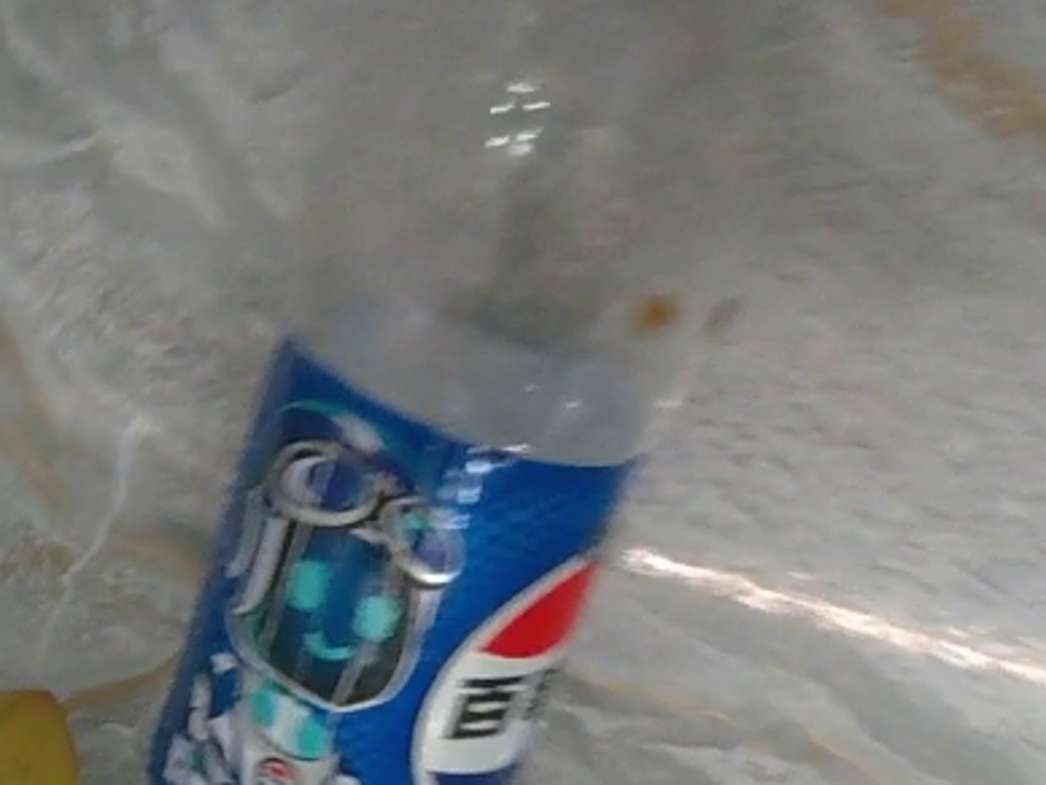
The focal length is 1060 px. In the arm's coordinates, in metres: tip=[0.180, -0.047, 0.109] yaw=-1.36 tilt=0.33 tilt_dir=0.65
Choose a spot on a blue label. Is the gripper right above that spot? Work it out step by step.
Blue label: at (400, 575)
Going straight down, the gripper lands at: (674, 468)
Gap right in the picture ~ -0.031 m
Gap up in the picture ~ 0.000 m
Picture right, in the arm's axes = (cos(yaw), sin(yaw)) = (cos(-1.36), sin(-1.36)) = (0.209, -0.978)
Picture up, in the arm's axes = (-sin(yaw), cos(yaw)) = (0.978, 0.209)
Move = gap right * picture right + gap up * picture up = -0.031 * (0.209, -0.978) + 0.000 * (0.978, 0.209) = (-0.006, 0.030) m
Goal = tip + move = (0.180, -0.047) + (-0.006, 0.030) = (0.174, -0.017) m
Distance to move = sqrt((-0.006)**2 + 0.030**2) = 0.031 m
Lined up (within 0.02 m)? 0.031 >= 0.02, so no
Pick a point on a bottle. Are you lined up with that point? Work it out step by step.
Bottle: at (521, 209)
Going straight down, the gripper lands at: (674, 468)
Gap right in the picture ~ -0.021 m
Gap up in the picture ~ 0.046 m
Picture right, in the arm's axes = (cos(yaw), sin(yaw)) = (cos(-1.36), sin(-1.36)) = (0.209, -0.978)
Picture up, in the arm's axes = (-sin(yaw), cos(yaw)) = (0.978, 0.209)
Move = gap right * picture right + gap up * picture up = -0.021 * (0.209, -0.978) + 0.046 * (0.978, 0.209) = (0.041, 0.030) m
Goal = tip + move = (0.180, -0.047) + (0.041, 0.030) = (0.221, -0.017) m
Distance to move = sqrt(0.041**2 + 0.030**2) = 0.051 m
Lined up (within 0.02 m)? 0.051 >= 0.02, so no
